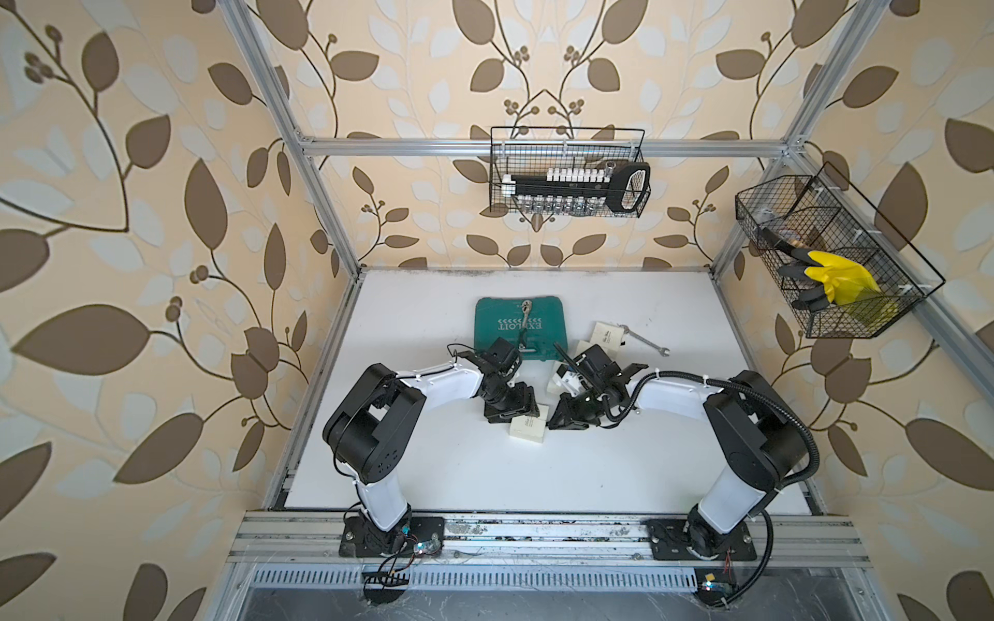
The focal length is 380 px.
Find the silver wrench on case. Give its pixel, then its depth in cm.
(526, 306), 104.8 cm
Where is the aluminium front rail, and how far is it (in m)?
(259, 540), 0.759 m
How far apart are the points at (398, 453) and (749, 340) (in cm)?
104.8
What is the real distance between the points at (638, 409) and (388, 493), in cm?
43.4
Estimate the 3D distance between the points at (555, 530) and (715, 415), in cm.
44.9
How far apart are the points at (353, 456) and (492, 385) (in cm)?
29.3
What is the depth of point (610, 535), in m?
0.76
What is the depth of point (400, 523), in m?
0.65
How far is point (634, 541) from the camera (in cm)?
75.9
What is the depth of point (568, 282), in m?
1.24
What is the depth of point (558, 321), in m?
1.06
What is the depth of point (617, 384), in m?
0.68
